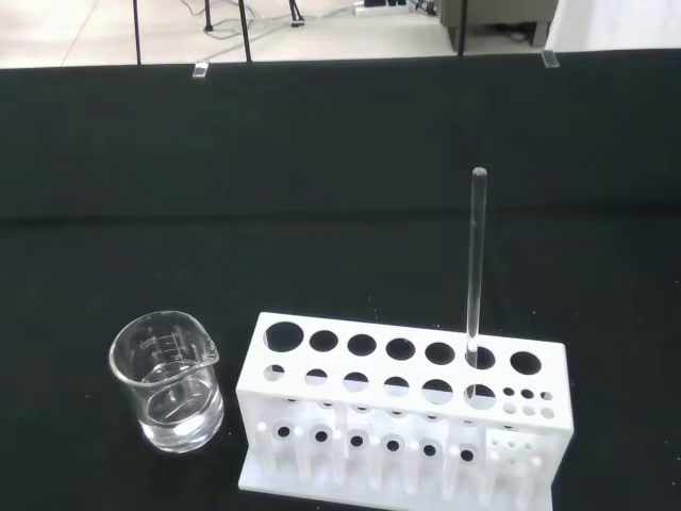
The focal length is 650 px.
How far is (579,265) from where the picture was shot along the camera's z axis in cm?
65.1

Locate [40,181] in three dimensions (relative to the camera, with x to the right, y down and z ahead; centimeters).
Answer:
(-35.5, -8.8, 76.9)

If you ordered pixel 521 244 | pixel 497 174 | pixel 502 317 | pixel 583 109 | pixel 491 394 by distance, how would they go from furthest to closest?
pixel 583 109, pixel 497 174, pixel 521 244, pixel 502 317, pixel 491 394

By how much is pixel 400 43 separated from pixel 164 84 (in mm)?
1878

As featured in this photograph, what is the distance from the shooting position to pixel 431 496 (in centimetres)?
48.0

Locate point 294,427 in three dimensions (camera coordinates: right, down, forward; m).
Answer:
(-0.038, 0.131, 0.500)

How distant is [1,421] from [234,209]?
31.0 cm

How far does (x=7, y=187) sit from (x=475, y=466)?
0.606m

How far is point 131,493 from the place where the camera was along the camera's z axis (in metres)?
0.496

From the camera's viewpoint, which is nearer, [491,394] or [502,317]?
[491,394]

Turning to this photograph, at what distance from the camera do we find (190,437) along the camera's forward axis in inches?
19.95

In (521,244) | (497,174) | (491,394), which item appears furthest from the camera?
(497,174)

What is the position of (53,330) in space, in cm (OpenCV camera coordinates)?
(-27.0, 6.9, 61.0)

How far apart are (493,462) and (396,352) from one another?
0.108 m

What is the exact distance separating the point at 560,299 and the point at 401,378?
0.233 metres

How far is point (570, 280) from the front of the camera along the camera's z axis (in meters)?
0.638

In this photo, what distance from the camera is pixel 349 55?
2561 millimetres

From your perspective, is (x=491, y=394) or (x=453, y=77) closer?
(x=491, y=394)

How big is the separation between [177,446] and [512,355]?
0.265 metres

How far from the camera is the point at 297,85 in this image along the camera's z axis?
35.75 inches

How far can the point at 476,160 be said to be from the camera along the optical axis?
77.8 centimetres

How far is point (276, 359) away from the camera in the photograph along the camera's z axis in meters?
0.470
